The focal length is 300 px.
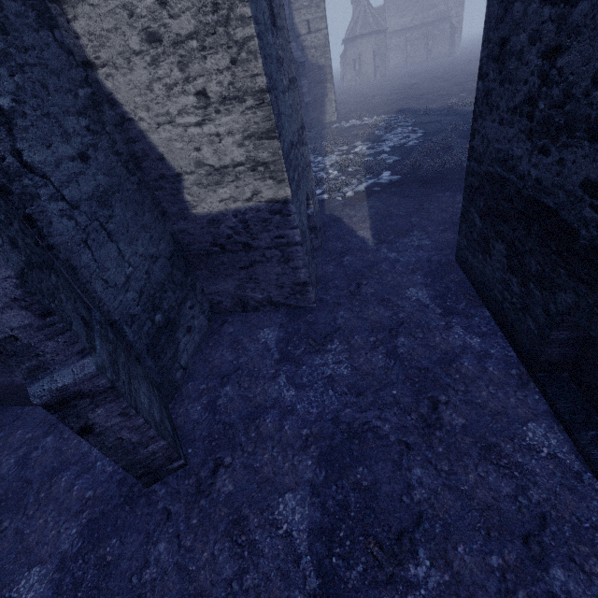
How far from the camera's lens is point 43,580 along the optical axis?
12.1 ft

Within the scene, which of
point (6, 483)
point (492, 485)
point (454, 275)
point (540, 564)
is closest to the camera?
point (540, 564)

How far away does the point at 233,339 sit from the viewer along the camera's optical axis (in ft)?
21.4

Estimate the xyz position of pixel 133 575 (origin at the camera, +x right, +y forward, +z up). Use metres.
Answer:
(-1.97, 3.55, -3.28)

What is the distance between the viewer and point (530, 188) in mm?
3848

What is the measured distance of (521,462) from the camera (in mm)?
3648

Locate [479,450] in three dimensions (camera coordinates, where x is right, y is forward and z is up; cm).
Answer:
(232, 384, -195)

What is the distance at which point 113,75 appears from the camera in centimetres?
443

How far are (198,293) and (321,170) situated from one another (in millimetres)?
11611

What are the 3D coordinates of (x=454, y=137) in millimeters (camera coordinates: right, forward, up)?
(7975, 15328, 8263)

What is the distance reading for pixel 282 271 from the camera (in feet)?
20.7

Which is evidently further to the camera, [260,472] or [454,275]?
[454,275]

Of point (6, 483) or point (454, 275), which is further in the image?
point (454, 275)

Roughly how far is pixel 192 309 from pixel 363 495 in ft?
15.1

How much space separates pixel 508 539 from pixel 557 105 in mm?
4631

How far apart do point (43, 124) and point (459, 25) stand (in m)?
90.6

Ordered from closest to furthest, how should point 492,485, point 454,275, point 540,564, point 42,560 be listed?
point 540,564 → point 492,485 → point 42,560 → point 454,275

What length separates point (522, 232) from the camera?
163 inches

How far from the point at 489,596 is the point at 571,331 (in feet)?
10.0

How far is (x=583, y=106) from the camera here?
2850 mm

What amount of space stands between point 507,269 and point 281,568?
510 centimetres

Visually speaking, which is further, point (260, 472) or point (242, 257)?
point (242, 257)

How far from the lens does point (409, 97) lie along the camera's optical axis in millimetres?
29766
